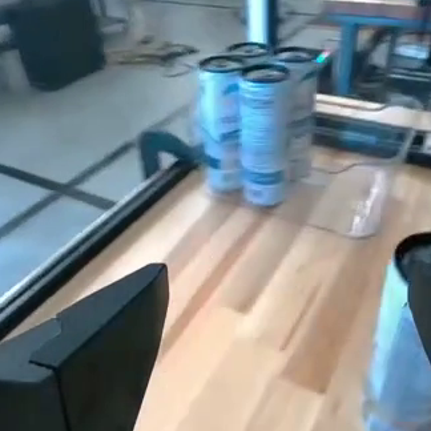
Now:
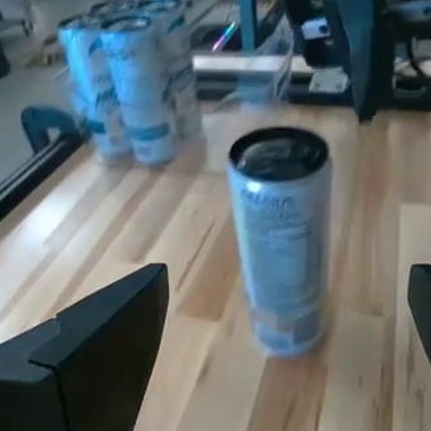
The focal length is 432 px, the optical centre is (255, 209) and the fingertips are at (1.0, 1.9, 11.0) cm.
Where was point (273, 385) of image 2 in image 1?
out of view
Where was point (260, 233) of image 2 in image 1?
[413, 344]
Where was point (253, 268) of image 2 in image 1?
[389, 368]
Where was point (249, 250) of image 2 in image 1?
[389, 352]
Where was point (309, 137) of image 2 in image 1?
out of view
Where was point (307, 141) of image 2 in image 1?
out of view
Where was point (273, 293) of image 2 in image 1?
[400, 393]
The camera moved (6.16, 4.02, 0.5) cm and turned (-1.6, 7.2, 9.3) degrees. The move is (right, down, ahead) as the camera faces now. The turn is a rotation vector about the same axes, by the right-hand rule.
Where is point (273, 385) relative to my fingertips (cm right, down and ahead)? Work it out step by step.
Match in image 1: out of view, so can't triangulate
Depth ≈ 29.1 cm
Right of the camera = (x − centre x) × depth / focal length = (273 − 255) × 29.1 / 432 = 1.2 cm
Down from the camera = (y − centre y) × depth / focal length = (385 − 209) × 29.1 / 432 = 11.9 cm
Offset = (right, down, depth) − fingertips = (1.2, 11.9, 29.1) − (1.0, 1.9, 11.0) = (0.2, 10.0, 18.1) cm
Is that point where the fingertips would close? no
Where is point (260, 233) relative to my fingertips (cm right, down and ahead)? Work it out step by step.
Match in image 1: (413, 344)
Lens distortion: small
Corrected for the turn = (413, 344) rotated by (1.6, -7.2, -9.3) degrees = (371, 304)
Shift in x = 371 − 260 = 111 px
Pixels from centre = 371 − 255 = 116 px
Depth = (focal length × move right − pixels from centre × move ahead) / shift = (432 × 6.16 − 116 × 0.5) / 111 = (2661.12 − 58) / 111 = 2603.12 / 111 = 23.5 cm
Right of the camera = (x − centre x) × depth / focal length = (260 − 255) × 23.5 / 432 = 0.3 cm
Down from the camera = (y − centre y) × depth / focal length = (233 − 209) × 23.5 / 432 = 1.3 cm
Offset = (right, down, depth) − fingertips = (0.3, 1.3, 23.5) − (1.0, 1.9, 11.0) = (-0.7, -0.6, 12.5) cm
Is that point where the fingertips would close? no
